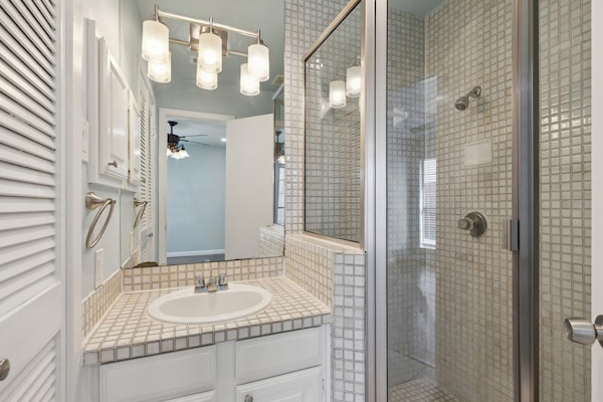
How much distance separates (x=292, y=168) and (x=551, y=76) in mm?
1180

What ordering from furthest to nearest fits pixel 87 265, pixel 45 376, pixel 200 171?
pixel 200 171, pixel 87 265, pixel 45 376

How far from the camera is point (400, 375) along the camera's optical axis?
1262mm

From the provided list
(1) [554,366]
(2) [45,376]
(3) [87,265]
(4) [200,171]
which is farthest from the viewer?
(4) [200,171]

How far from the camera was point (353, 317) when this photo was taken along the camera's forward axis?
1156mm

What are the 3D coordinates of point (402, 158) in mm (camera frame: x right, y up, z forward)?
(453, 191, 1330)

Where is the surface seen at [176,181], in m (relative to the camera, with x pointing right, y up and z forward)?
(-0.63, 0.10, 1.50)

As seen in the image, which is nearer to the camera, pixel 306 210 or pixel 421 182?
pixel 421 182

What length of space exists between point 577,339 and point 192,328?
1.01m

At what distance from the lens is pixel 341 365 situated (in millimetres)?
1163

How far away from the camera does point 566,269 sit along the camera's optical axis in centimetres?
111

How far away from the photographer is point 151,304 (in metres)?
1.22

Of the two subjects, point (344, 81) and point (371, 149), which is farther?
point (344, 81)

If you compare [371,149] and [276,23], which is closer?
[371,149]

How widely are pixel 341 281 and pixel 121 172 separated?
36.9 inches

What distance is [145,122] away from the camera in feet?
4.78

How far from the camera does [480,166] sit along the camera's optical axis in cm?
144

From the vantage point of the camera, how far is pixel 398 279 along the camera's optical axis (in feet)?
4.23

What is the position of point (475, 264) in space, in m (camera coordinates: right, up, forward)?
(0.86, -0.31, 1.45)

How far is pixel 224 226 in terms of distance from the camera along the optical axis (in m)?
1.59

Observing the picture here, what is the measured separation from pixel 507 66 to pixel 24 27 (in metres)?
1.61

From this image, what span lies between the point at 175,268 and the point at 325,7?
1.68 metres

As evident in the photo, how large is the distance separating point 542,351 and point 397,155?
0.96 m
